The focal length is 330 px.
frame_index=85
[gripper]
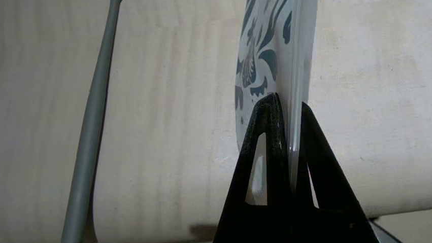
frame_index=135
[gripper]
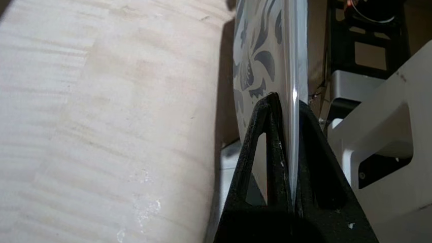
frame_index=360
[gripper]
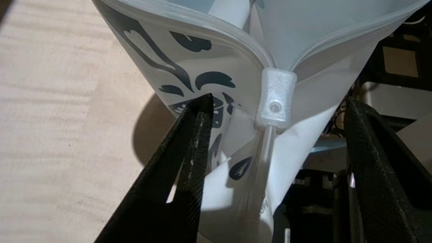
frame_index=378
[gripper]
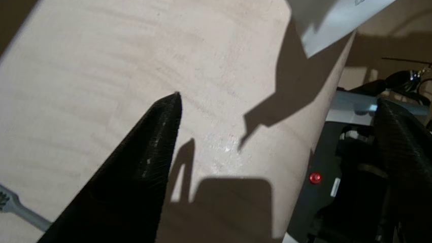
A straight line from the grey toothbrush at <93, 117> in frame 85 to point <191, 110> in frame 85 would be 2 inches long.
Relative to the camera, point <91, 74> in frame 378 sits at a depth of 9 inches.
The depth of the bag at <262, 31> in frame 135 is 6 inches.
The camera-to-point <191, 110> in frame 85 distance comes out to 8 inches.
